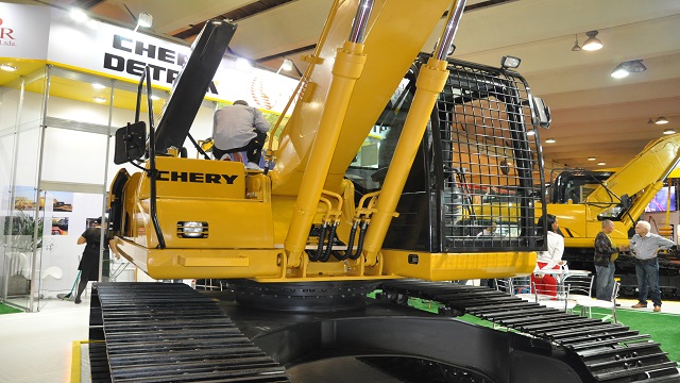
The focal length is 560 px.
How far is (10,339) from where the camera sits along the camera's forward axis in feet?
20.9

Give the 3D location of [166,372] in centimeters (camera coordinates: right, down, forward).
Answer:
(-64, 67, 208)

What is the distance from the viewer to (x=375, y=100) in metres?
2.98

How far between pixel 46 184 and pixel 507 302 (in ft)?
24.1

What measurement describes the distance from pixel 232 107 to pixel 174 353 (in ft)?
7.85

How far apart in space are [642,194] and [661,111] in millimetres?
3436

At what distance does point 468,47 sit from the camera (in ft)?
33.4

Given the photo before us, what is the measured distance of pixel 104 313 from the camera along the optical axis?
2877mm

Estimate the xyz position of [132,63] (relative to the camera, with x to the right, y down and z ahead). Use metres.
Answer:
(-3.39, -2.09, 9.19)

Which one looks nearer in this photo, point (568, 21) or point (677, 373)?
point (677, 373)

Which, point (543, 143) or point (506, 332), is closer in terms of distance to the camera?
point (506, 332)

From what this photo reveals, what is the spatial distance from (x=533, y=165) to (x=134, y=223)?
275 centimetres

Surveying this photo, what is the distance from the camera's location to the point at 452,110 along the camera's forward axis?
3643mm

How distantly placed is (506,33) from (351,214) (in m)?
7.18

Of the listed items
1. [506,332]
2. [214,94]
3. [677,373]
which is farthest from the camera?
[214,94]

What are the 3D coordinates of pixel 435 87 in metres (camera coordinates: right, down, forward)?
(0.49, -0.53, 2.88)

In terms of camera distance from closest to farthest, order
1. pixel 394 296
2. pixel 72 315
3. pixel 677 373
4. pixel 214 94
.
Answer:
pixel 677 373, pixel 394 296, pixel 72 315, pixel 214 94

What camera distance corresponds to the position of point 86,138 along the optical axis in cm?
945

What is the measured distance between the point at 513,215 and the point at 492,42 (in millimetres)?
7080

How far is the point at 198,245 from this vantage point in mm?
3072

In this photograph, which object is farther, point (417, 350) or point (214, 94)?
point (214, 94)

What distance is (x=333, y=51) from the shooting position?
9.94 ft

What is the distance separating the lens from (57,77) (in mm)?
8617
